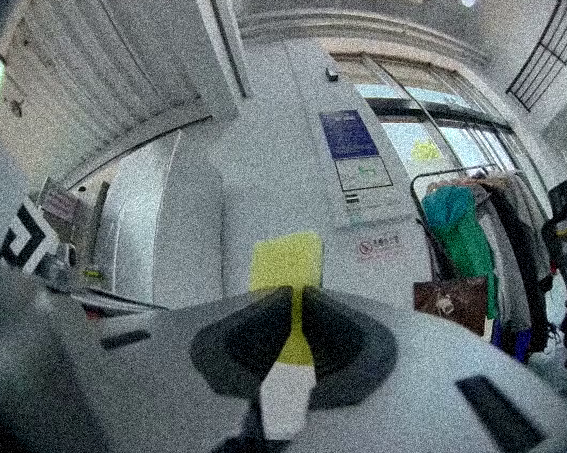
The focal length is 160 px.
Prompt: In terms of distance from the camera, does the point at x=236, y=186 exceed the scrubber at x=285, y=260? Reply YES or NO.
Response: YES

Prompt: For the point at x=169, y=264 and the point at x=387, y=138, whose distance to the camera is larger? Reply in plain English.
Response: Farther: the point at x=387, y=138

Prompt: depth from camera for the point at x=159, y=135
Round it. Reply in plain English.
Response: The camera is 127 centimetres from the point at x=159, y=135.

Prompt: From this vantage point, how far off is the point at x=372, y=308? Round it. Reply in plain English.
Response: 7 centimetres or so.

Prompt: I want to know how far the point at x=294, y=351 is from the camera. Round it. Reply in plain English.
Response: 11 centimetres, roughly.

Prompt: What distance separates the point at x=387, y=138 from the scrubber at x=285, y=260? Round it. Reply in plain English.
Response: I'd say 117 centimetres.

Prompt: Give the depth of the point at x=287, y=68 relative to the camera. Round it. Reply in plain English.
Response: 134 centimetres from the camera.

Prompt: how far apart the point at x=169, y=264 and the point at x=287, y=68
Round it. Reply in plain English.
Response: Just about 216 centimetres.

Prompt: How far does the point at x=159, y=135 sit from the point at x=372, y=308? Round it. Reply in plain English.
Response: Close to 200 centimetres.

